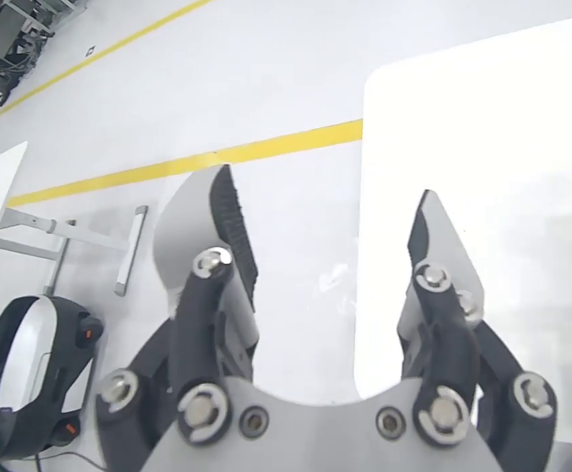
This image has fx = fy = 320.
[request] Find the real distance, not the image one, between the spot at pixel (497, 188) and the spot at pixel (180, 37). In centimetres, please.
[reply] 253.2 centimetres
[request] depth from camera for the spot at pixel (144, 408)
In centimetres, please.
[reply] 7.8 centimetres
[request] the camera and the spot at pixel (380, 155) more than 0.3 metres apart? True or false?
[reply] True
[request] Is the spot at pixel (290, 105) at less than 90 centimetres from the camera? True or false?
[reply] False
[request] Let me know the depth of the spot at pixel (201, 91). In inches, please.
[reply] 75.3 inches
